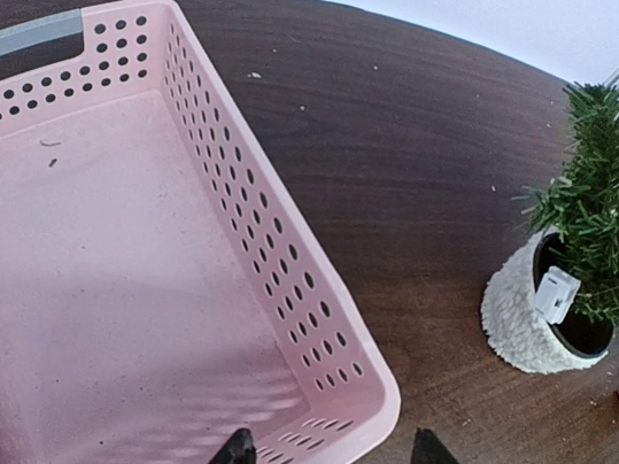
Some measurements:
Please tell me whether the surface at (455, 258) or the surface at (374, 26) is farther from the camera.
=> surface at (374, 26)
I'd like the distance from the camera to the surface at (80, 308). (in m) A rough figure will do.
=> 0.20
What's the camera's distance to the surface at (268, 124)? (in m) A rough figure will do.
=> 0.31
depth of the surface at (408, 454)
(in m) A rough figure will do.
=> 0.21
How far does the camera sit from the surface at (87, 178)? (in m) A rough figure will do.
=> 0.24
